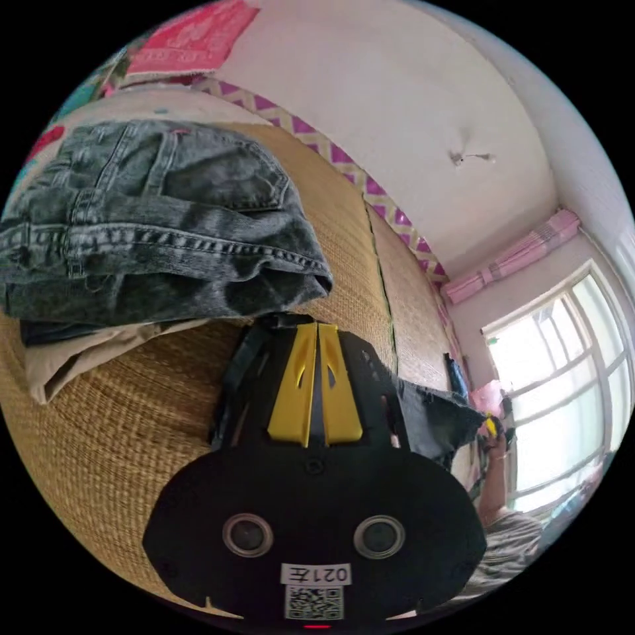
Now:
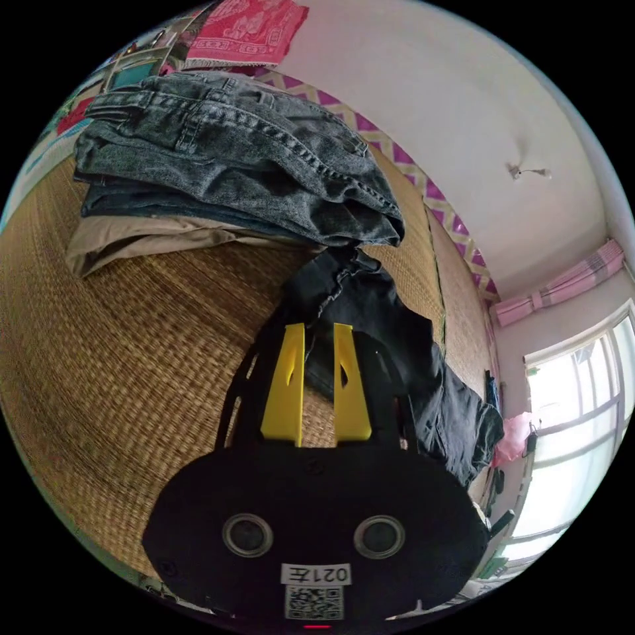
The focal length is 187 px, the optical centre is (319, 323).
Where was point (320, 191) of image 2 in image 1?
[229, 276]
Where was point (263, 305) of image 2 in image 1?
[206, 391]
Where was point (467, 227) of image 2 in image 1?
[410, 218]
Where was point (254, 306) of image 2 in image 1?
[198, 395]
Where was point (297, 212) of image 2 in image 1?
[210, 308]
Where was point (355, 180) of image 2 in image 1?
[268, 249]
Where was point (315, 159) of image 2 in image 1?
[215, 242]
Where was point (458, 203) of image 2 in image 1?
[399, 197]
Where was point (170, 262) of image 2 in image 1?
[112, 372]
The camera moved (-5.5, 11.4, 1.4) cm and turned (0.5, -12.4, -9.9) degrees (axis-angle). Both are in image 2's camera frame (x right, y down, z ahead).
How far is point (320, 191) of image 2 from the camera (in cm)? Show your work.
Match in image 1: (229, 276)
Lens distortion: too large to triangulate
Estimated depth ~ 22.9 cm
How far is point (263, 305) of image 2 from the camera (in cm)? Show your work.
Match in image 1: (206, 391)
Lens distortion: too large to triangulate
Estimated depth ~ 28.2 cm
